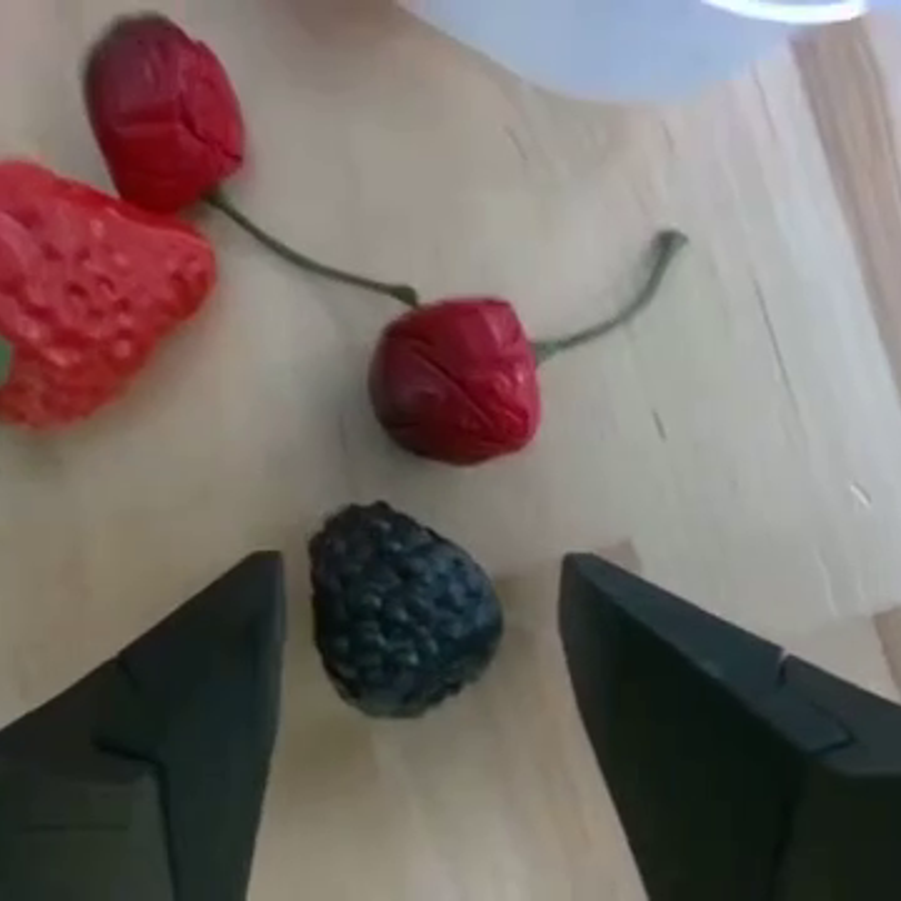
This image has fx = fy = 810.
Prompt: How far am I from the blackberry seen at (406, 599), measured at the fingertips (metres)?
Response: 0.010

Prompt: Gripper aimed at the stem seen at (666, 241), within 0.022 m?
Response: No

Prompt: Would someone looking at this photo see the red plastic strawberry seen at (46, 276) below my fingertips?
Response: No

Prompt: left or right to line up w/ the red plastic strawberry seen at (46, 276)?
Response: left

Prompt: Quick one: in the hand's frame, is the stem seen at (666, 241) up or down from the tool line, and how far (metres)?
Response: 0.043 up

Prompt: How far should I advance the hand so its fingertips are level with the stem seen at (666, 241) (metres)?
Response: 0.027

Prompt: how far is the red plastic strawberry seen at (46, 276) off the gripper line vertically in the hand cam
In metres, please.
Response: 0.043 up

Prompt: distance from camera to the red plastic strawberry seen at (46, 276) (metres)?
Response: 0.090

